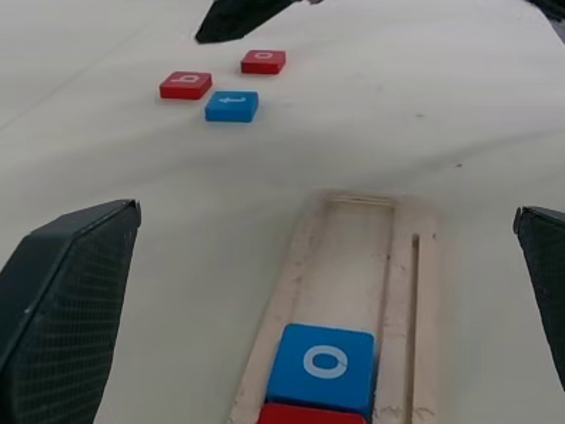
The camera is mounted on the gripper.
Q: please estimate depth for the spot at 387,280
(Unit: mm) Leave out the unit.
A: 208
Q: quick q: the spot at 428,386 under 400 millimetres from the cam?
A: yep
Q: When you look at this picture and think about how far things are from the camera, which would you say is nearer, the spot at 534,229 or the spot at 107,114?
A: spot at 534,229
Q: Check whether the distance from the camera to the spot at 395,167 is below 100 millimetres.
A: nope
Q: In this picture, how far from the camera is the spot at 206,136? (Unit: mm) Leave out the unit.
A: 337
